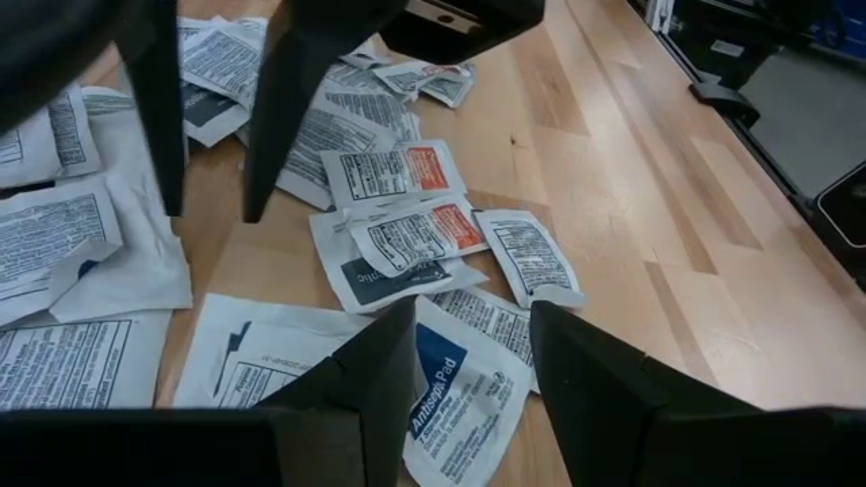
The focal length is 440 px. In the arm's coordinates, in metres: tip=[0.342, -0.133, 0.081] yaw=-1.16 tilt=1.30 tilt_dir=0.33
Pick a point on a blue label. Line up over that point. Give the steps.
Blue label: pixel (440, 352)
Where the gripper would land: (437, 400)
Offset right in the image ≈ -0.001 m
Offset up in the image ≈ 0.015 m
Image right, in the arm's axes = (cos(yaw), sin(yaw)) = (cos(-1.16), sin(-1.16)) = (0.399, -0.917)
Image up, in the arm's axes = (-sin(yaw), cos(yaw)) = (0.917, 0.399)
Move = offset right × image right + offset up × image up = -0.001 × (0.399, -0.917) + 0.015 × (0.917, 0.399) = (0.013, 0.007) m
Goal = tip + move = (0.342, -0.133) + (0.013, 0.007) = (0.355, -0.126) m
Distance to move = √(0.013² + 0.007²) = 0.015 m
Lined up before moving (within 0.02 m)? 0.015 < 0.02, so yes
